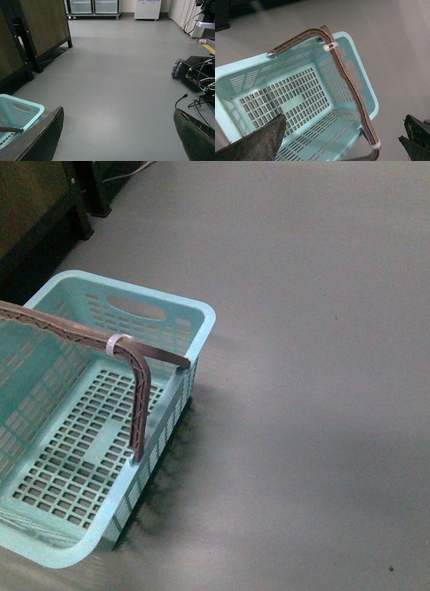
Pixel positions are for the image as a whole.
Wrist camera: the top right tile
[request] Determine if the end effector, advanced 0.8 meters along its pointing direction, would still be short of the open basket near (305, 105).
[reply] no
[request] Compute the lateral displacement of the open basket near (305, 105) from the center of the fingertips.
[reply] 3.9 inches left to line up with the open basket near (305, 105).
